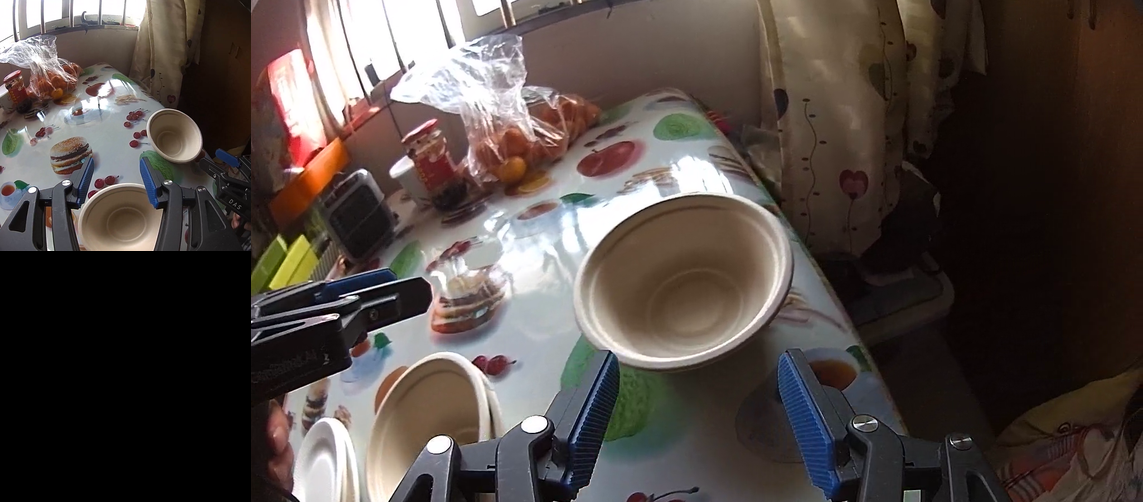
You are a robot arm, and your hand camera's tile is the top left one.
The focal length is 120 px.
Judging by depth only, is the spot at pixel (x=86, y=224) nearer to the viewer than the spot at pixel (x=126, y=160)? Yes or no? yes
Would you say the spot at pixel (x=167, y=94) or the table at (x=109, y=135) is farther from the camera? spot at pixel (x=167, y=94)
What distance is the red-lidded jar at (x=17, y=89) from the camera at (m)? 0.224
